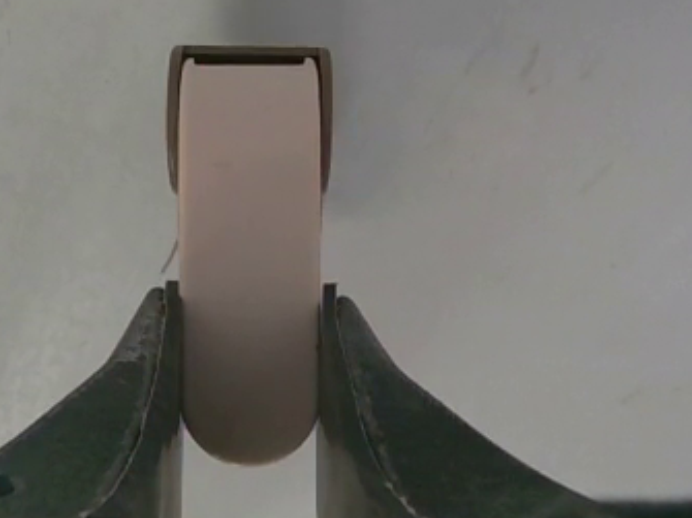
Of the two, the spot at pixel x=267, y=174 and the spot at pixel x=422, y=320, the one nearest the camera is the spot at pixel x=267, y=174.
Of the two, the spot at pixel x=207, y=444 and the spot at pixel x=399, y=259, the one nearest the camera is the spot at pixel x=207, y=444.
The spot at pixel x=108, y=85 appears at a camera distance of 17.2 centimeters.
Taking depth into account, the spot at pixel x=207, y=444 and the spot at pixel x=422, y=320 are 10.3 centimeters apart.
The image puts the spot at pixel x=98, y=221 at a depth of 19.4 centimeters.
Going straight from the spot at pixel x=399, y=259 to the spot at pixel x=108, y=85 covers 8.1 centimeters.
